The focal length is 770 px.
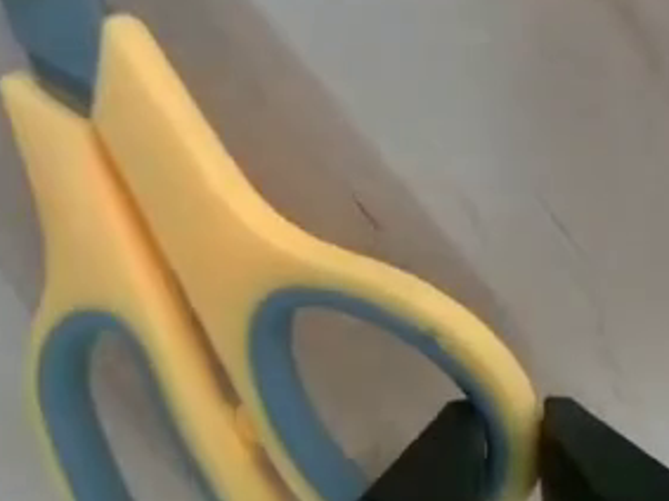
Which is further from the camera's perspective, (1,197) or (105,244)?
(1,197)

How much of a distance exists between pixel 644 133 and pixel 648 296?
0.03m

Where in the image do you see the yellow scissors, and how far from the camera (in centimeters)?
(138,173), 12.7 centimeters

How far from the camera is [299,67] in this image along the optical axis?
13.5 centimetres

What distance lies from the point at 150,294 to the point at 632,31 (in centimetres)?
8.8

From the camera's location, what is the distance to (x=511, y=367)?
0.338ft

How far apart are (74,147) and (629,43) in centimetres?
9.0

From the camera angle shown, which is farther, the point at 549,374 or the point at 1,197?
the point at 1,197

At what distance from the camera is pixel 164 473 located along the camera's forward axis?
0.16m

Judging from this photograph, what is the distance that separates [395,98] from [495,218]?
0.03 metres

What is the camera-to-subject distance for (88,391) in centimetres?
15.2

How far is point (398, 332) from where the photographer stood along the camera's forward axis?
0.11m

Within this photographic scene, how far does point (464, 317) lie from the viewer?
0.11 meters

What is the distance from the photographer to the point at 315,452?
12.7 cm

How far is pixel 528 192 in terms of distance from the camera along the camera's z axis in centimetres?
12.8

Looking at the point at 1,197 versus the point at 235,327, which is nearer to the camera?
the point at 235,327

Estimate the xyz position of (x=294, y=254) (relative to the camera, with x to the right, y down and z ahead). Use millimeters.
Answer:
(-5, 1, 116)

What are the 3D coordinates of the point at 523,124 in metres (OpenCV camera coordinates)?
(0.031, -0.021, 0.126)
